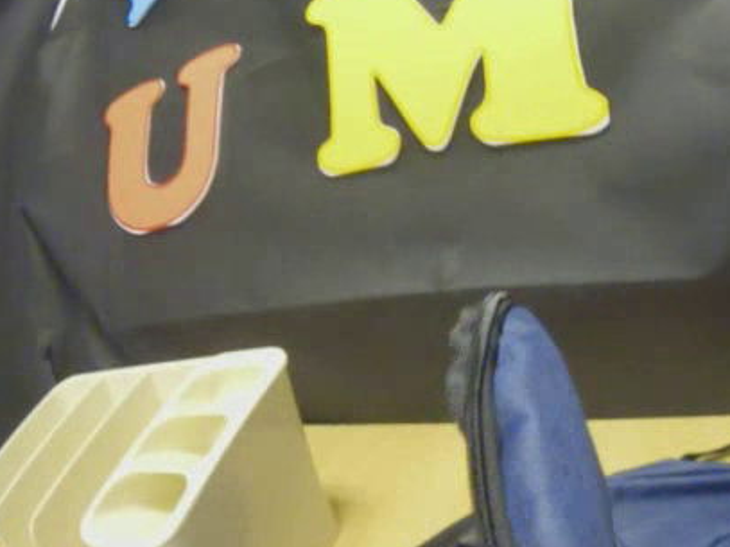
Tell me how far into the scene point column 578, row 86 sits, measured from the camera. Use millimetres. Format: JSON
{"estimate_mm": 551}
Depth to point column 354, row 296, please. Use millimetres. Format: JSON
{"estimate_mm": 714}
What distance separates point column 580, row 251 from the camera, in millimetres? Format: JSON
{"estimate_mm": 565}
